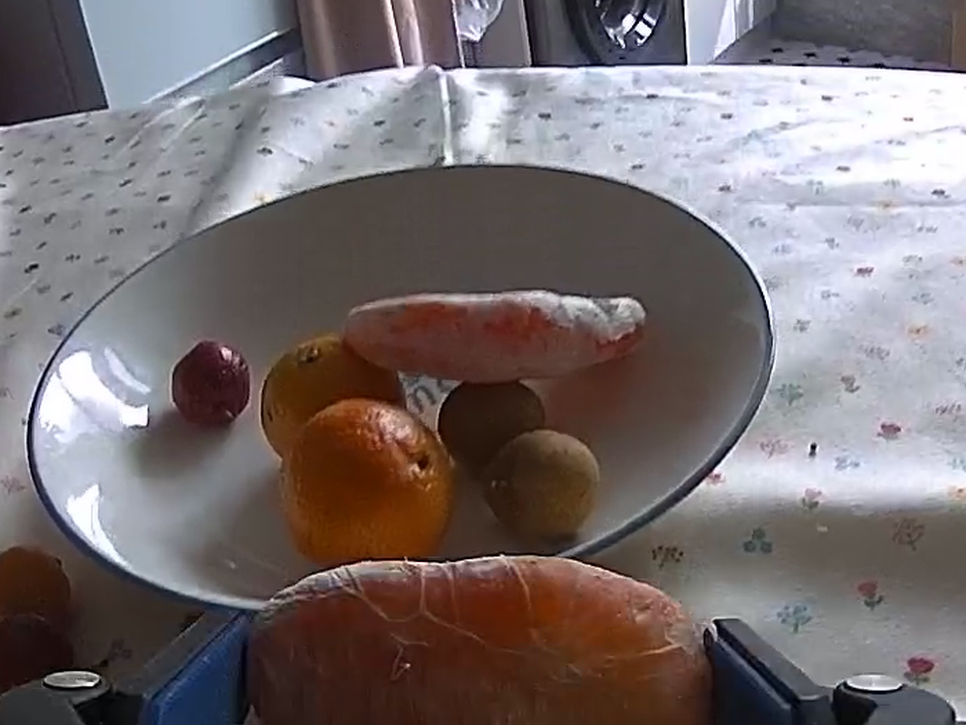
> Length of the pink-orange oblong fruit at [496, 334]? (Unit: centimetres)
8.0cm
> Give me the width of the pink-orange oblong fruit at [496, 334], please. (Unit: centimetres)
2.3cm
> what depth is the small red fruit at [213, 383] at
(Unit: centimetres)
29.7cm
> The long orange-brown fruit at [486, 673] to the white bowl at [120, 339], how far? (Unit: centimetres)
22.4cm
